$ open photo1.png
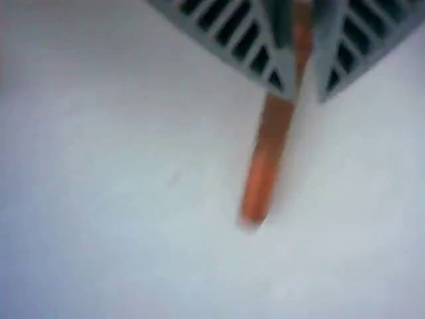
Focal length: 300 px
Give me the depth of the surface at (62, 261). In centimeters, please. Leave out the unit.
16.1
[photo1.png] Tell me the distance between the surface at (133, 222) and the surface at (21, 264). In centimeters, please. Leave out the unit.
6.0
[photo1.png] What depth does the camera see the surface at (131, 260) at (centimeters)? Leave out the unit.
17.1
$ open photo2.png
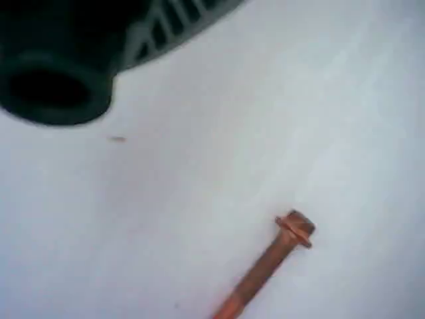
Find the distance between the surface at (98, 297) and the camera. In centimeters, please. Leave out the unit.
26.4
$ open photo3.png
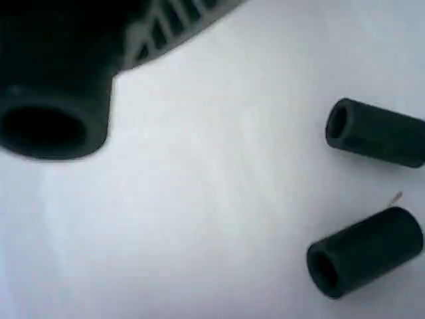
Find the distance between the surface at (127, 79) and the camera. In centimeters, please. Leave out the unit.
20.8
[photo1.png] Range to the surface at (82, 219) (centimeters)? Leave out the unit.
17.2
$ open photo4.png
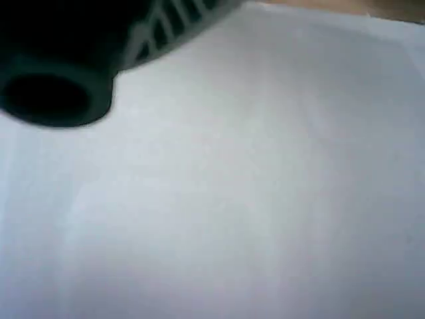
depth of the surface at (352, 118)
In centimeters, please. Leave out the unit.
18.4
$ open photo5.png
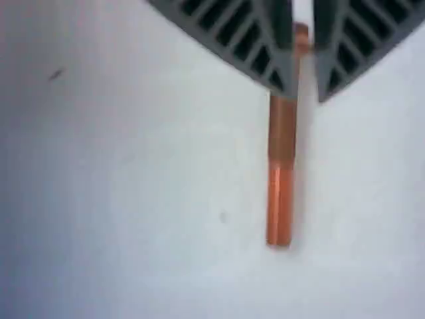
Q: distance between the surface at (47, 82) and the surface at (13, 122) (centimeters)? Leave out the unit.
3.6
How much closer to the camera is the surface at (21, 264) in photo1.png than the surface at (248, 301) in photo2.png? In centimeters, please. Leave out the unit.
9.7
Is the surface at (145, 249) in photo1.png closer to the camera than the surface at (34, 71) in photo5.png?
Yes
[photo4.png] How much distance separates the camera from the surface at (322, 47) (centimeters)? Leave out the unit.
16.7
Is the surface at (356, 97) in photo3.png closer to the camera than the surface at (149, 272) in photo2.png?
Yes
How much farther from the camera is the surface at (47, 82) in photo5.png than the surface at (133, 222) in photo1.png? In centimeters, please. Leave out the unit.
2.9
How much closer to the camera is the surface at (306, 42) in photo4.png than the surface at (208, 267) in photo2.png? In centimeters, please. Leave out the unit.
9.9
